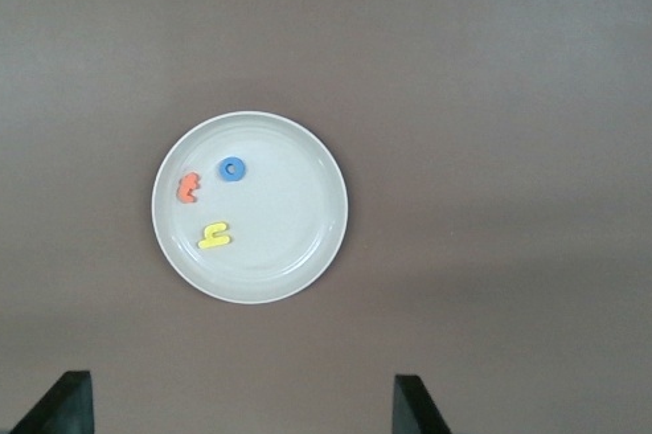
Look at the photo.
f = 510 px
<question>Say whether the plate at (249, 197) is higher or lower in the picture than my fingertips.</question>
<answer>Higher.</answer>
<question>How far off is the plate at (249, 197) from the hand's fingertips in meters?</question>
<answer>0.379 meters.</answer>
